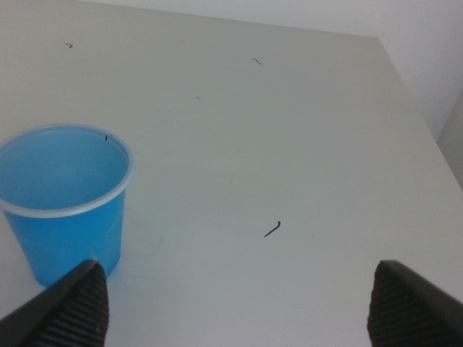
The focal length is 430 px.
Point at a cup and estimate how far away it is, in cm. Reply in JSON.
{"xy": [60, 197], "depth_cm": 25.2}
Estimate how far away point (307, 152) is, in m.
0.378
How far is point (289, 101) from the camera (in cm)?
44.5
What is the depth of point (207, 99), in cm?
43.0
